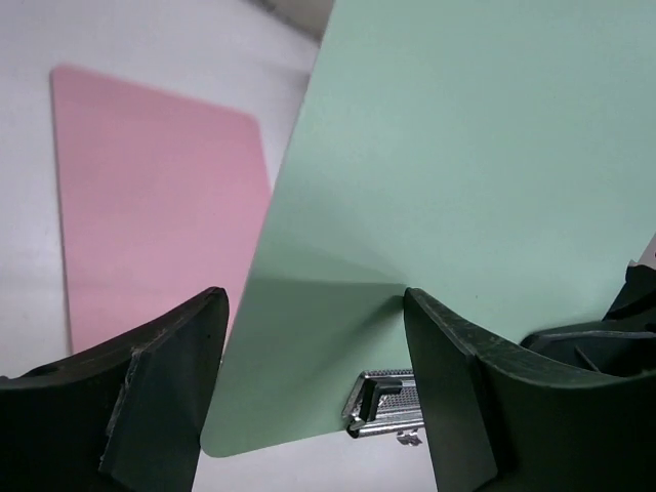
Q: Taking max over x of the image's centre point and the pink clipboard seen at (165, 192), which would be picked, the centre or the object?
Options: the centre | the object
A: the centre
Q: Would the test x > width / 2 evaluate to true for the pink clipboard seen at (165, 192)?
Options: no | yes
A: no
